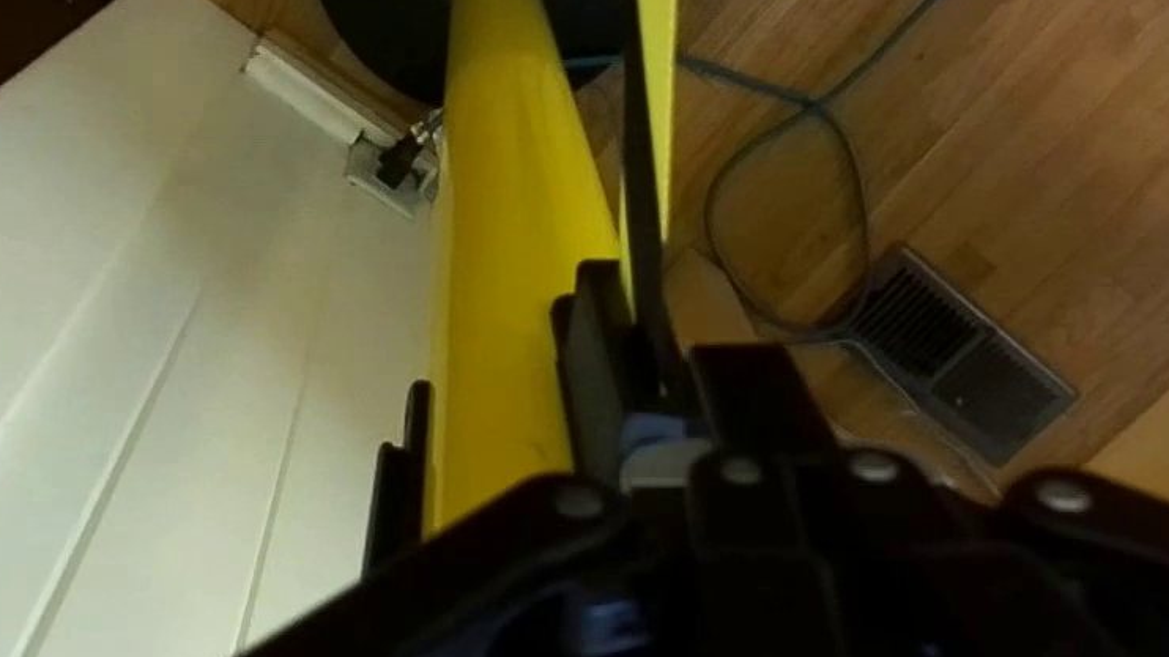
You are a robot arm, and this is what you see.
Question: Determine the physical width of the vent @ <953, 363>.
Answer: Probably around 13.2 cm.

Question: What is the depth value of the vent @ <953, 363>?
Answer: Estimated at 138.6 cm.

